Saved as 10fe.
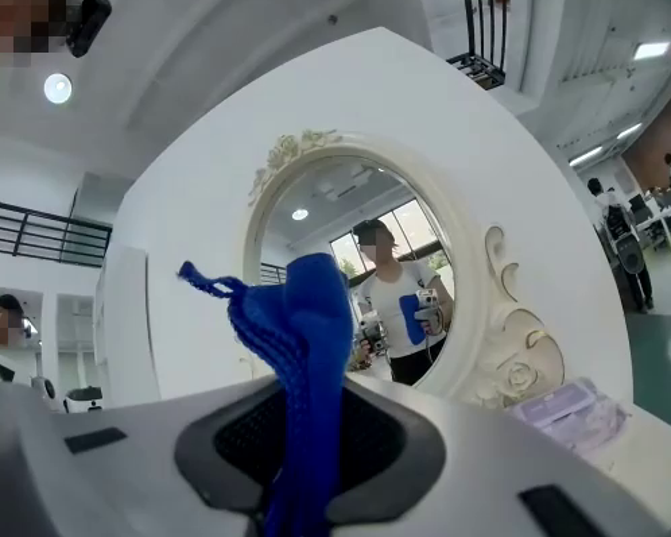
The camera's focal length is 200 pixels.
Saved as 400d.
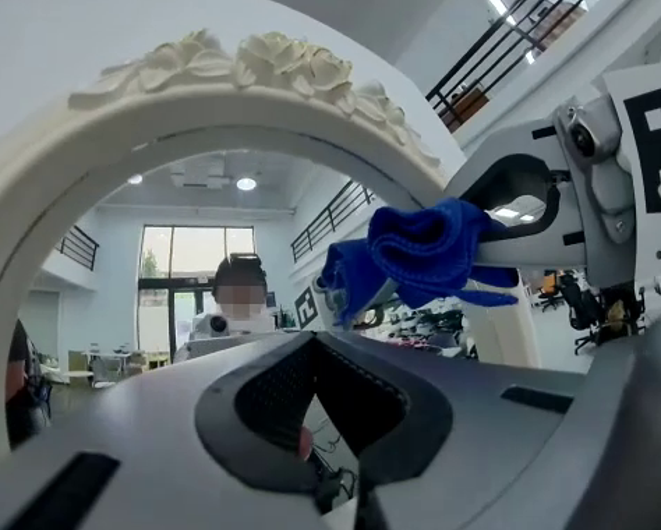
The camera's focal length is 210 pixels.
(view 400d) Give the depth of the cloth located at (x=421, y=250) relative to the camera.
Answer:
11.3 cm
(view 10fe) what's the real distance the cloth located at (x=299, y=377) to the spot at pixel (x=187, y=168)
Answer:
125.3 cm
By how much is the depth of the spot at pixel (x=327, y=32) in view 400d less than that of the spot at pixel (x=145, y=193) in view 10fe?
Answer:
93.9 cm
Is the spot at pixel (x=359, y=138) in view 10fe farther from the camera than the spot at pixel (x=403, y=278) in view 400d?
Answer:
yes
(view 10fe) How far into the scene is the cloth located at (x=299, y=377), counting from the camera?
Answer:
8.3 cm
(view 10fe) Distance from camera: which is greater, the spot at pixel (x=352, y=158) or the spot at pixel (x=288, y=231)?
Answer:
the spot at pixel (x=288, y=231)
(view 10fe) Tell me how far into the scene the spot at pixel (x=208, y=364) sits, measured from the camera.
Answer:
55.1 cm
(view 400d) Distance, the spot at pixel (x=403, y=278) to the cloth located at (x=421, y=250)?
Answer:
1.9 cm
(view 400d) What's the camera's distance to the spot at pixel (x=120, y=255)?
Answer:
422.9 cm
